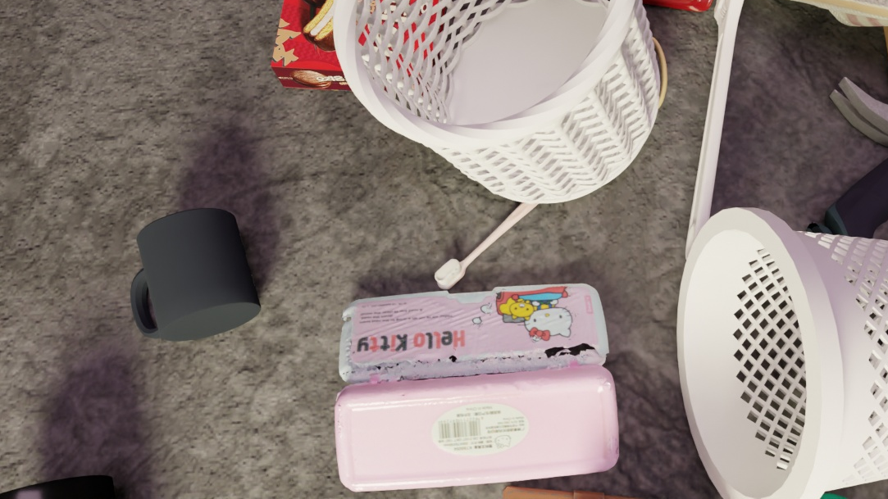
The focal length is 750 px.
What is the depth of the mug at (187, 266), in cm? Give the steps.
Opposite edges: (195, 208), (195, 339)
Physical size: about 9.9 cm
Size in pixels = 339 - 208 = 131 px
Distance from the camera = focal length * physical size / size in pixels = 750 * 9.9 / 131 = 56.7 cm
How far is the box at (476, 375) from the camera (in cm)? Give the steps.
Opposite edges: (335, 404), (617, 404)
Physical size: about 20.5 cm
Size in pixels = 617 - 335 = 282 px
Distance from the camera = focal length * physical size / size in pixels = 750 * 20.5 / 282 = 54.5 cm
